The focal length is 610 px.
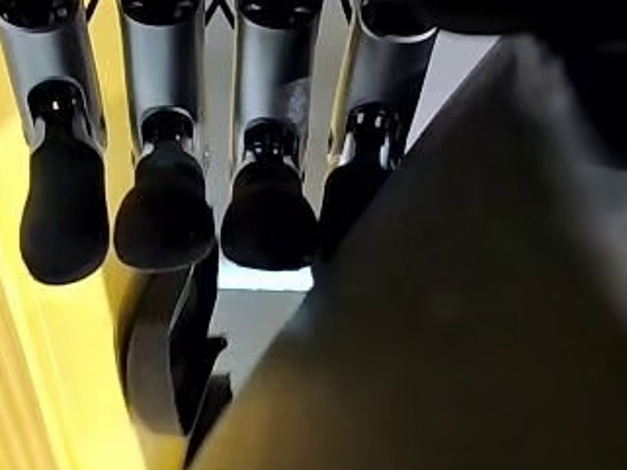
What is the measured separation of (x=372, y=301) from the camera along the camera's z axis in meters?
0.081

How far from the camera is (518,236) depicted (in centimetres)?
7.5

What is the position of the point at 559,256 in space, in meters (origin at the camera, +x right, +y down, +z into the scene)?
(0.025, 0.002, 0.071)

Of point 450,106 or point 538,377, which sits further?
point 450,106

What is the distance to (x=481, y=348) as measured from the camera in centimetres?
6.8

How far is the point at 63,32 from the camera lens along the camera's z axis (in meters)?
0.103

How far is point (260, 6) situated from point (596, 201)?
6.6 centimetres

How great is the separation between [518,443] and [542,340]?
11mm

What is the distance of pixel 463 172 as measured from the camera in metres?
0.085

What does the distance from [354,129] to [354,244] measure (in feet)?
0.124

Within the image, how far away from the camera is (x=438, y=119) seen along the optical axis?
97 millimetres

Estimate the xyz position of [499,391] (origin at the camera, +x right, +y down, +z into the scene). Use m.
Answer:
(0.018, 0.016, 0.064)

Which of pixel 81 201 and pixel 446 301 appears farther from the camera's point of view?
pixel 81 201

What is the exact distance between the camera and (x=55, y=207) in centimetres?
10.5

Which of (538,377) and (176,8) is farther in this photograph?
(176,8)

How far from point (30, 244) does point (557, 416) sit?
8.7cm

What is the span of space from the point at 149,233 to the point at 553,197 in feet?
0.237

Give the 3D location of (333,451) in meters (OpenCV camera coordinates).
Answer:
(0.002, 0.024, 0.068)

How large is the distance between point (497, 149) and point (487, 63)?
1.7 centimetres

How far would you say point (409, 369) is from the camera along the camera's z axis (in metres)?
0.071

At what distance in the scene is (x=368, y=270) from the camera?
0.277 ft
